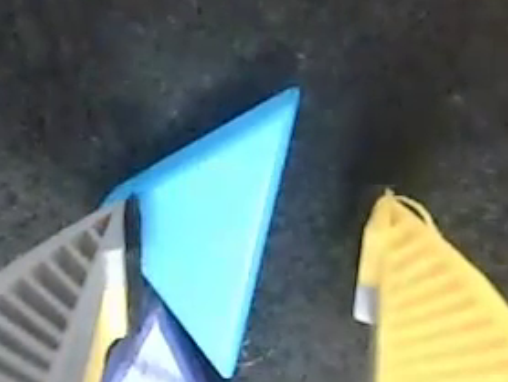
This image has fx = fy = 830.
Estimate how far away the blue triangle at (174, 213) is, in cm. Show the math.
Real size ≈ 2.3 cm
Endpoints: (106, 197), (268, 235)
Size in pixels = √((268 - 106)² + (235 - 197)²) = 166 px
Depth = focal length × real size / size in pixels = 830 × 2.3 / 166 = 11.5 cm
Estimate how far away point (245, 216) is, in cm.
11.2
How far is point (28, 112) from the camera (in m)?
0.11
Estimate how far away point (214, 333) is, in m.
0.12
